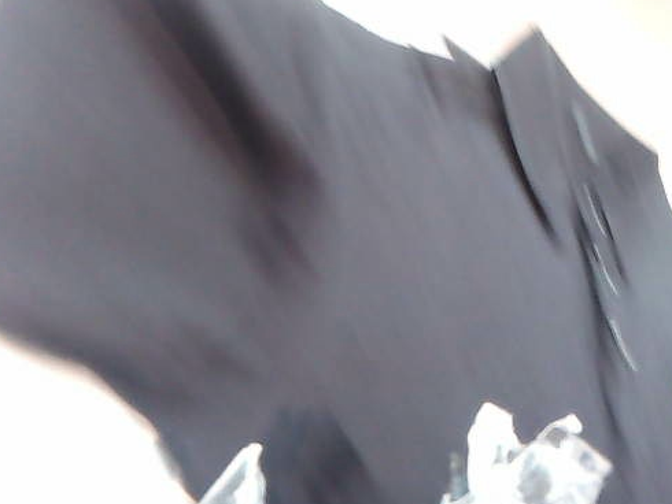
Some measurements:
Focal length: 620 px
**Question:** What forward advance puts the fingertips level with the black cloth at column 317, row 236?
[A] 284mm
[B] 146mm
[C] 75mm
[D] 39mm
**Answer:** B

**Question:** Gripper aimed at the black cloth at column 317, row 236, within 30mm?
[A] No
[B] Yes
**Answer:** A

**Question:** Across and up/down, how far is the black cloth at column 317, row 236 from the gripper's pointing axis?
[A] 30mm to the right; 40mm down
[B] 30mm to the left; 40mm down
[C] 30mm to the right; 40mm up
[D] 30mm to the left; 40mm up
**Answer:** B

